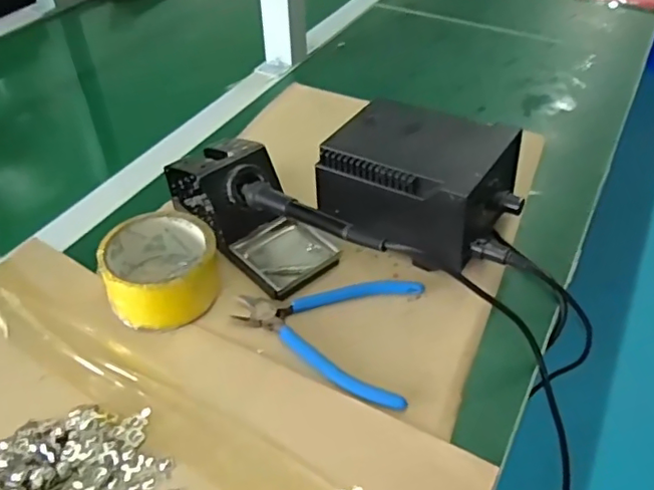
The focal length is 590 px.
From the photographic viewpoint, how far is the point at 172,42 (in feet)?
3.787

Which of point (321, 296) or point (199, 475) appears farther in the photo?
point (321, 296)

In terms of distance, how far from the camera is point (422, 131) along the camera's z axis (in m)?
0.502

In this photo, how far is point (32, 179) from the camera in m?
1.275

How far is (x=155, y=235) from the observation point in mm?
495

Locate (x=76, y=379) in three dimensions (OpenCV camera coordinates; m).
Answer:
(-0.180, 0.096, 0.420)

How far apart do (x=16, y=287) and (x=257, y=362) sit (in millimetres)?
205

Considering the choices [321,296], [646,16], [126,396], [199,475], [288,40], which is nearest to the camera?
[199,475]

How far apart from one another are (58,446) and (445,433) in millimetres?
249

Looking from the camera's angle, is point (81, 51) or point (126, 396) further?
point (81, 51)

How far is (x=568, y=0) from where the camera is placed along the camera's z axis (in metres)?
0.934

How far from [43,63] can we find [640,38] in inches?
37.52

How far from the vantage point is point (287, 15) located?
2.369 feet

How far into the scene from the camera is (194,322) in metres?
0.452

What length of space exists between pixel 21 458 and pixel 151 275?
0.553ft

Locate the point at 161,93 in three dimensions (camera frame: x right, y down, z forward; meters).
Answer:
(-0.334, -0.306, 1.186)

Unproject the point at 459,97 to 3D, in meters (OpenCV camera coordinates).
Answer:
(0.169, -0.186, 0.742)

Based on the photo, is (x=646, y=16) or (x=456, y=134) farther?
(x=646, y=16)

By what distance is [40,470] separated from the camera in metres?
0.363

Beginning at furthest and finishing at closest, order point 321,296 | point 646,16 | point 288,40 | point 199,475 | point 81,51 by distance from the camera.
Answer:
point 81,51, point 646,16, point 288,40, point 321,296, point 199,475

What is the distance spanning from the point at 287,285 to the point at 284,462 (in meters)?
0.145

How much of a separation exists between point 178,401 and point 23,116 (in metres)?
0.968

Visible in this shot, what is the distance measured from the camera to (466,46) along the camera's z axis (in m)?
0.830
